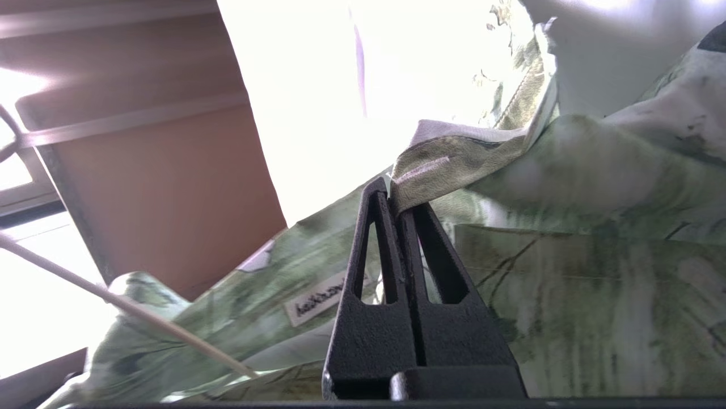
Operator: What is the distance between the camera and the surface at x=430, y=107 in mm?
Robot: About 284 mm
Operator: what depth is the surface at x=32, y=128 at
Give it in mm.
Robot: About 1088 mm
Operator: I'd like the distance from the camera to the surface at x=226, y=266. Give it in mm.
Robot: About 1428 mm
Operator: Find the depth of the surface at x=117, y=228. Give it in mm.
Robot: About 1234 mm
Operator: The surface at x=212, y=237 or the surface at x=300, y=191, farther from camera?
Robot: The surface at x=212, y=237
Operator: How far is it from the surface at x=212, y=237 over to the surface at x=117, y=228 in mm?
Robot: About 306 mm
Operator: How far does the camera sit from the surface at x=32, y=376 in mm?
Robot: About 1129 mm
